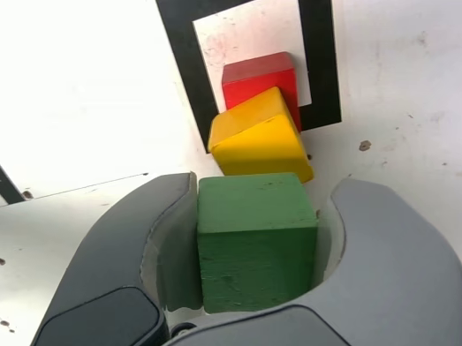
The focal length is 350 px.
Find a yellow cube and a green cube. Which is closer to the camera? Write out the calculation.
Yellow cube: pixel (260, 138), depth ≈ 16.2 cm
Green cube: pixel (256, 240), depth ≈ 10.7 cm
Compare the depths: 10.7 < 16.2
Closer to the camera: green cube
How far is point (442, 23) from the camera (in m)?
0.196
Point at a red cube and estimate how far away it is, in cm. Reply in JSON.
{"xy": [260, 78], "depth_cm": 18.5}
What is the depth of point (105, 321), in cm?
6.9
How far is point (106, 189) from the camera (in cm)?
28.9
